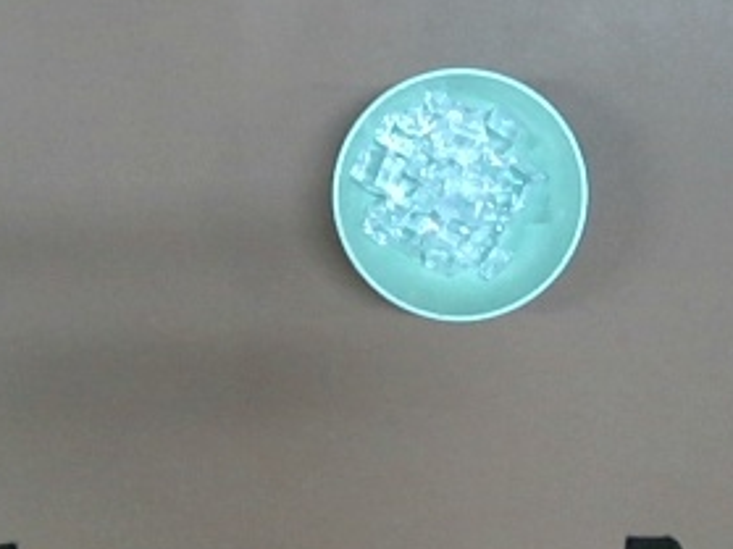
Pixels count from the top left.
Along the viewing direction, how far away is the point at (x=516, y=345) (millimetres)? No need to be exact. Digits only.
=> 602
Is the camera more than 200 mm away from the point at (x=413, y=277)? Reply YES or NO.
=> YES.
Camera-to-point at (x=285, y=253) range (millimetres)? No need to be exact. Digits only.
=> 599
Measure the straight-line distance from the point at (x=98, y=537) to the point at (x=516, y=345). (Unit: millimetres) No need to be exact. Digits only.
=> 280
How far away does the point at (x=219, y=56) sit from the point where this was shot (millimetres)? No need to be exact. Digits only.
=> 579
